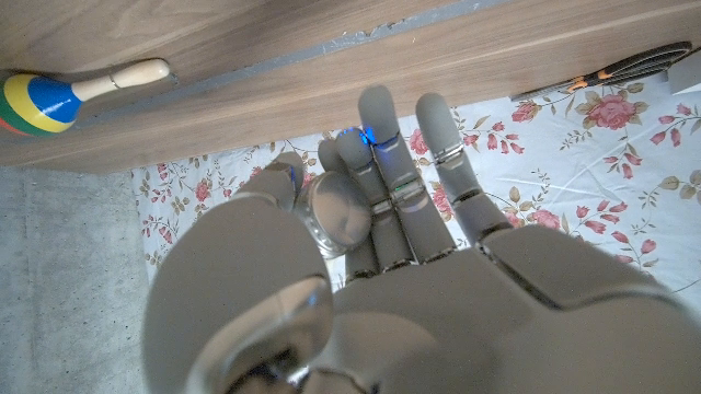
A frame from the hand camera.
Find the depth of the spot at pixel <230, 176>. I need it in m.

0.643

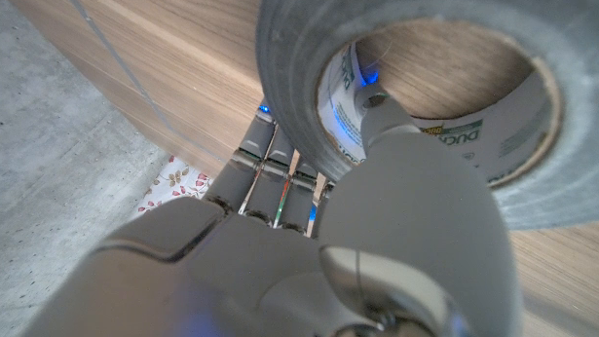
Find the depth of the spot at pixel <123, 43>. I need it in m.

0.254

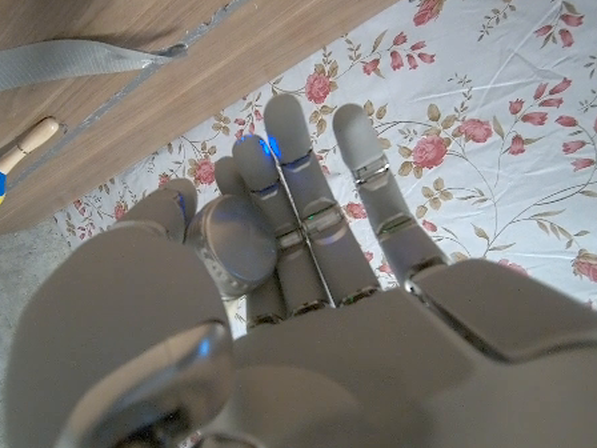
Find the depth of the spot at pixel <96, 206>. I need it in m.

0.751

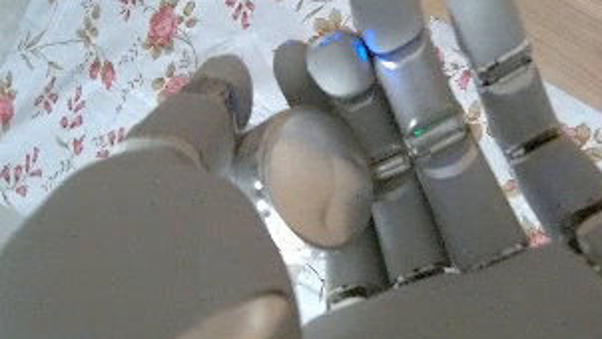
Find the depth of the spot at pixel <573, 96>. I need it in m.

0.460

